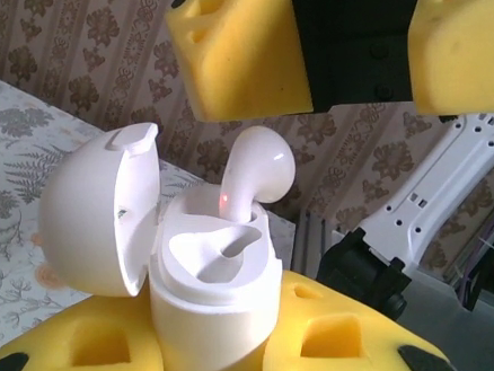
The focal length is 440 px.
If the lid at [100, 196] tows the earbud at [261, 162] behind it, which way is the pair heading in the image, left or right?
Left
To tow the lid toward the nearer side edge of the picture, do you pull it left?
Yes
